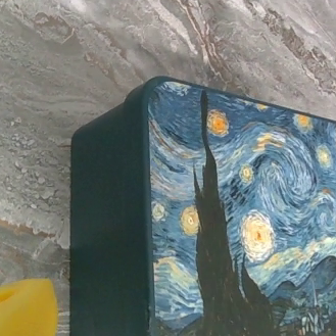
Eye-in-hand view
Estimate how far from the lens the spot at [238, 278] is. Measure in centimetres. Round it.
17 cm
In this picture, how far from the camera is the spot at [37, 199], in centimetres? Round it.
20 cm
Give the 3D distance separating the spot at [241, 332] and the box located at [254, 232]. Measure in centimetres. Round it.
4 cm
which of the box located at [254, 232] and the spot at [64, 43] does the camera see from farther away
The spot at [64, 43]
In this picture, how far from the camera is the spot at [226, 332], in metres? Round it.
0.16 m
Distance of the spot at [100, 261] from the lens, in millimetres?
177 mm
